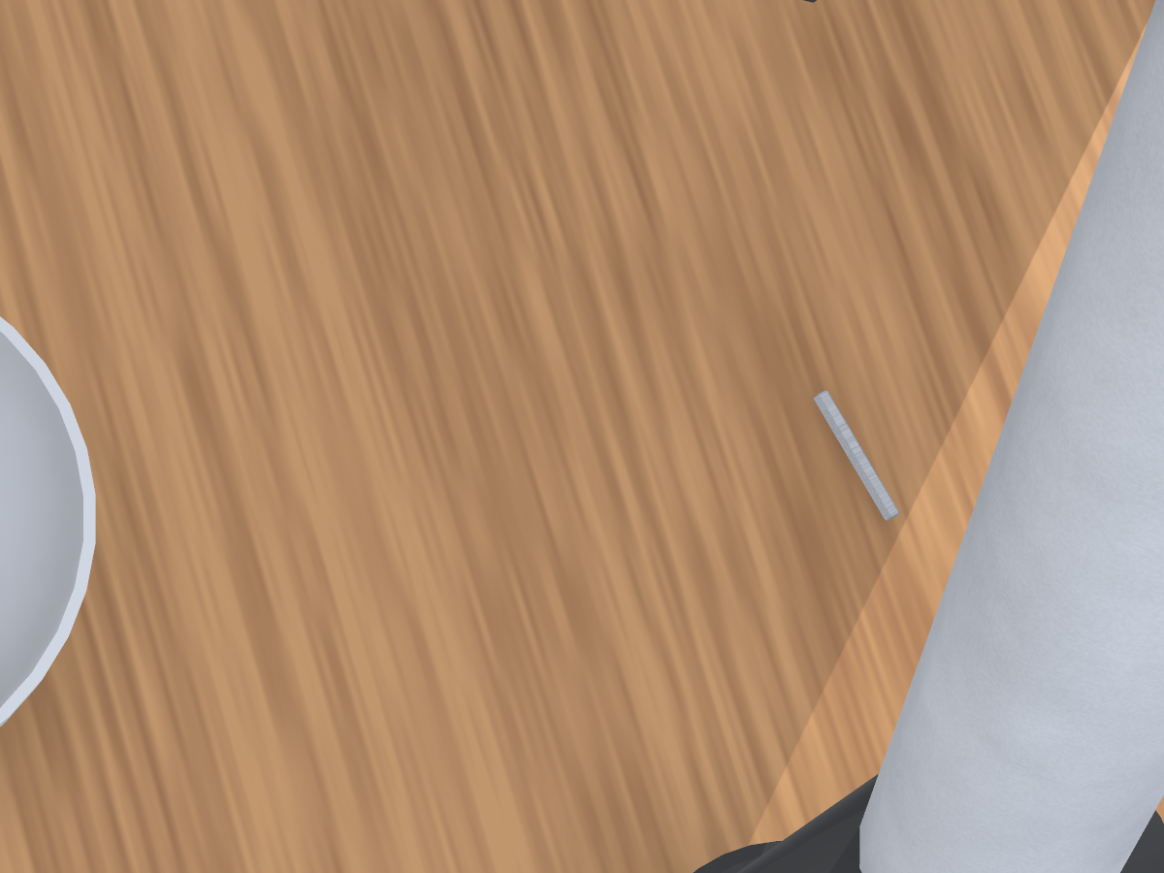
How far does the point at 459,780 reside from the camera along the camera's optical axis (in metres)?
0.841

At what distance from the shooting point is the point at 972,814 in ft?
1.904

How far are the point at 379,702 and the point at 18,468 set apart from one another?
0.369 ft

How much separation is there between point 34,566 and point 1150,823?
0.302 meters

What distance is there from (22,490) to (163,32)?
5.90 inches

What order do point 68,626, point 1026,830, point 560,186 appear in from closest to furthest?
point 1026,830, point 68,626, point 560,186

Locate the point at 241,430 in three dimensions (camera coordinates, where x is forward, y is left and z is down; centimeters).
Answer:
(86.1, 9.2, -0.2)

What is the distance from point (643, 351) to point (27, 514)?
0.180 metres

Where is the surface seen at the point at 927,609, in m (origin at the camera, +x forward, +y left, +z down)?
(0.882, -0.095, 0.048)

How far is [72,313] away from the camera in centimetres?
86.3

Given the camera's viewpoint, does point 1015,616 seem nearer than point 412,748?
Yes

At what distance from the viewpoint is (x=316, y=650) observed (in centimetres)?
84.5

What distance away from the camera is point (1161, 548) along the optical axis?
0.479 m

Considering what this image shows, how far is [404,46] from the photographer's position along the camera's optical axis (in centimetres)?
90.7

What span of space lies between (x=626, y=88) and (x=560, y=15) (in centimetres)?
2.9

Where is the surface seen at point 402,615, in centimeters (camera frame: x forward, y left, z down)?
(85.3, 4.8, 4.8)

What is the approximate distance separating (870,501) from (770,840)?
0.101 m

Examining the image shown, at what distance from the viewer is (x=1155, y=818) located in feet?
2.164

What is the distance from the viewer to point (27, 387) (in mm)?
804

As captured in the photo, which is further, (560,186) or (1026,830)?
(560,186)

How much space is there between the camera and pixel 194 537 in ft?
2.786

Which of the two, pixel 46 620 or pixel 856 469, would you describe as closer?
pixel 46 620

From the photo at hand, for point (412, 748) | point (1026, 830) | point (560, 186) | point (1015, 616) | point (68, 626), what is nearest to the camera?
point (1015, 616)
